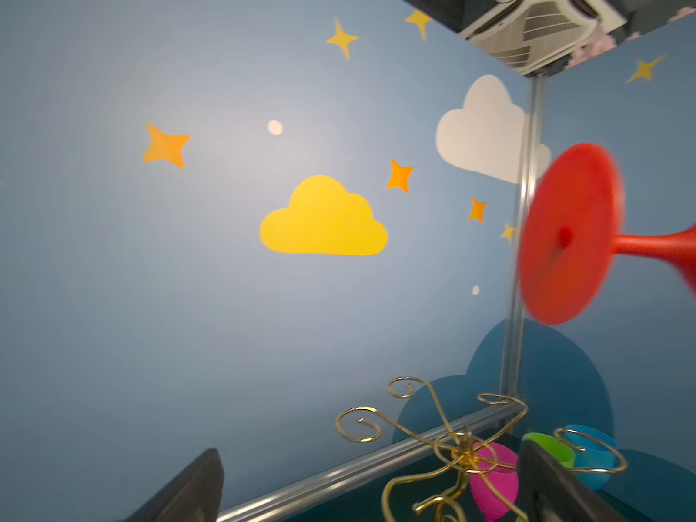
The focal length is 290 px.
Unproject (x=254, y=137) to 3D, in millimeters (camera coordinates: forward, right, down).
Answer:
(468, -139, -172)

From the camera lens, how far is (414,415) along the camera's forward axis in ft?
2.27

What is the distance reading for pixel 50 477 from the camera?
37.8 centimetres

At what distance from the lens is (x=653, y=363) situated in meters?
0.55

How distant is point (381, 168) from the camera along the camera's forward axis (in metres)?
0.58

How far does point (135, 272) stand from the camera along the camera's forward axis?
0.41 metres

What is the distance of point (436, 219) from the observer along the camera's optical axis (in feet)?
2.19

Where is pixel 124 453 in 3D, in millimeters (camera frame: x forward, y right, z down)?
(413, -312, 252)

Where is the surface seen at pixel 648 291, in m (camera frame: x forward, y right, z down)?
(0.563, 0.627, 0.058)

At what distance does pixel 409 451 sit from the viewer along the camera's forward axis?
1.995 feet

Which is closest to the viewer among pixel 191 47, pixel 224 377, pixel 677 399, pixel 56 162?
pixel 56 162

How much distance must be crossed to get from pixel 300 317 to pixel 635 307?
27.68 inches

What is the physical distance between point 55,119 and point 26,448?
366 mm

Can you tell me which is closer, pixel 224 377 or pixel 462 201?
pixel 224 377

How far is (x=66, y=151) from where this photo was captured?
0.37 metres

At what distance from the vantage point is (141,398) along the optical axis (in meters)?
0.42

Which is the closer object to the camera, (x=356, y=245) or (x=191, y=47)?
(x=191, y=47)

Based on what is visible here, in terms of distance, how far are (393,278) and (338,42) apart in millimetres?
408

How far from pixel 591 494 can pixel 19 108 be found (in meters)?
0.54

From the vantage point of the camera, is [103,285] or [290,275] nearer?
[103,285]

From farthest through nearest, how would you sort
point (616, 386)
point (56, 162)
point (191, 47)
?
point (616, 386) > point (191, 47) > point (56, 162)

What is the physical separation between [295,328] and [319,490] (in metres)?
0.28

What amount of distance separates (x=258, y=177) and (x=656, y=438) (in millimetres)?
911
